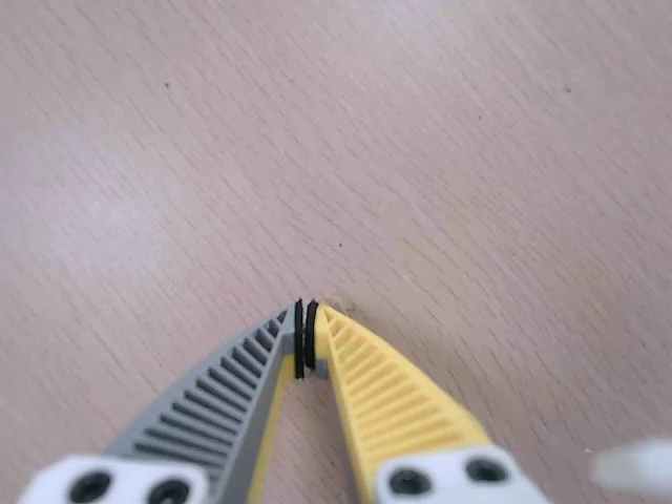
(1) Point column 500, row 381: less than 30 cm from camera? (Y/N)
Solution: Y
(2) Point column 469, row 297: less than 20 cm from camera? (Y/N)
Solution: Y
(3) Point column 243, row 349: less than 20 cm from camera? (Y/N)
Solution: Y
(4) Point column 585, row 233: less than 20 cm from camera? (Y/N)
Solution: Y
